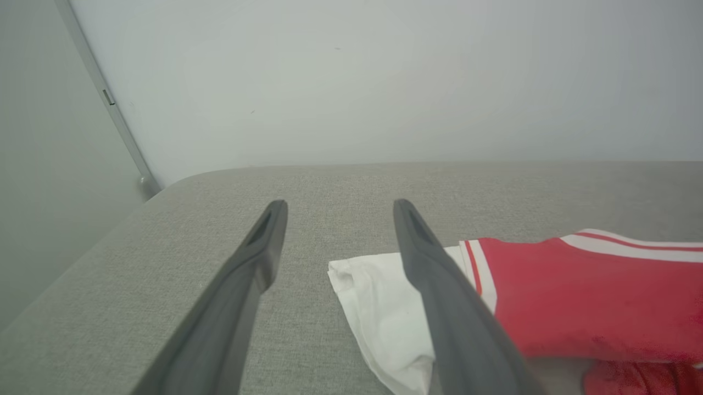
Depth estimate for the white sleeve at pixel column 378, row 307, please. The white sleeve at pixel column 378, row 307 appears at a camera distance of 20.2 cm.
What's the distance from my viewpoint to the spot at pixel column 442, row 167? The spot at pixel column 442, row 167 sits 41.2 cm from the camera.
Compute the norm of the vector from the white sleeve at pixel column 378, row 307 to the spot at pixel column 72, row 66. Between the white sleeve at pixel column 378, row 307 and the spot at pixel column 72, row 66, the distance is 76.5 cm.
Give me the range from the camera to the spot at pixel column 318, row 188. The spot at pixel column 318, row 188 has a depth from the camera of 37.4 cm.
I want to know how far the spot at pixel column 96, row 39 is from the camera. The estimated depth of the spot at pixel column 96, row 39 from the camera is 55.7 cm.
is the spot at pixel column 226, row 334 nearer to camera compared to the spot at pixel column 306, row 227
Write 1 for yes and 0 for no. 1
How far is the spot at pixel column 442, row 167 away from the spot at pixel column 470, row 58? The straight-line distance between the spot at pixel column 442, row 167 and the spot at pixel column 470, row 58 is 26.4 cm.
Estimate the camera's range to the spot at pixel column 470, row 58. The spot at pixel column 470, row 58 appears at a camera distance of 52.0 cm.
